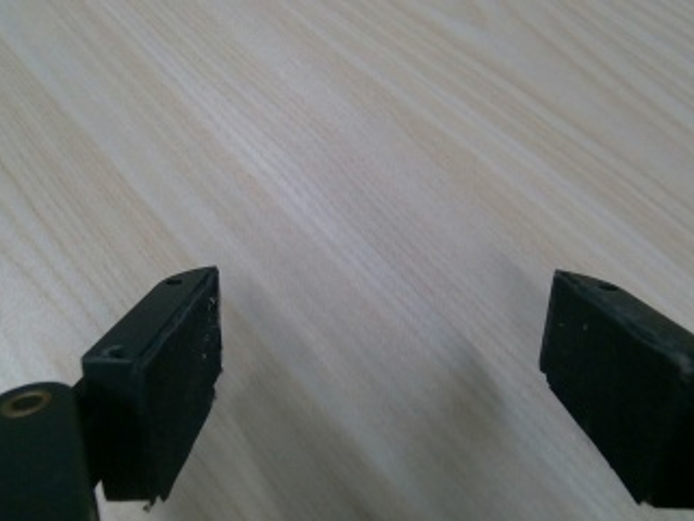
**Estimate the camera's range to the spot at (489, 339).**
The spot at (489, 339) sits about 4.8 in away.

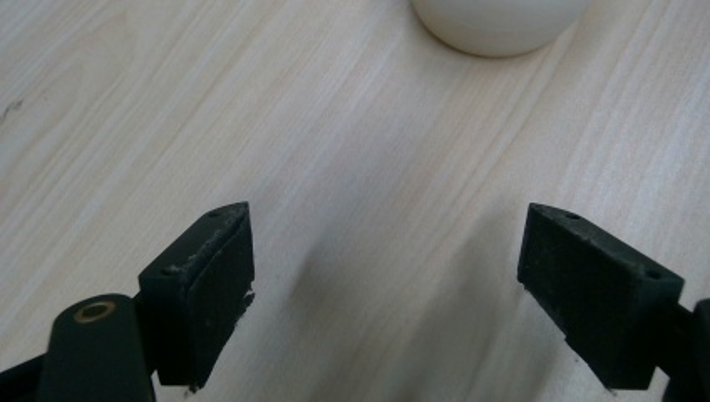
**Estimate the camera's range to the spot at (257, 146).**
The spot at (257, 146) sits about 5.3 in away.

